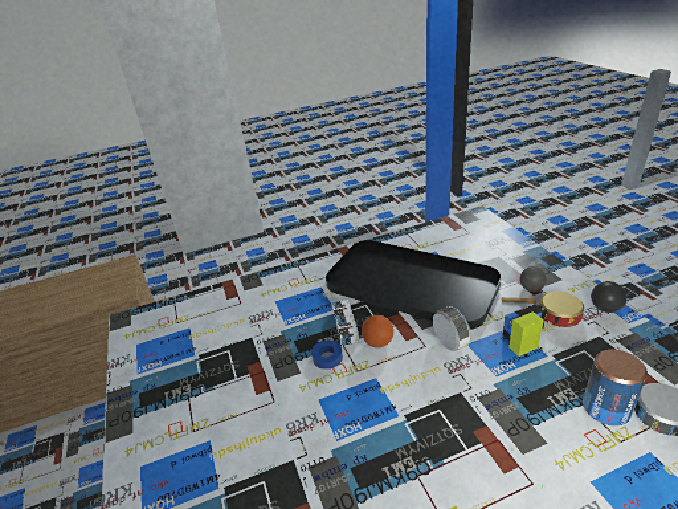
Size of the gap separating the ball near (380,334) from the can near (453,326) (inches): 3.2 inches
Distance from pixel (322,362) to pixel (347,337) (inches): 3.2 inches
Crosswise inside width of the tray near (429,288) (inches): 8.3 inches
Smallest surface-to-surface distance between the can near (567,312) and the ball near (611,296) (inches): 0.9 inches
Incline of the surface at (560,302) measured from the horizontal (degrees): 0°
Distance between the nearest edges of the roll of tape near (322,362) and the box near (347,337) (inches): 0.4 inches
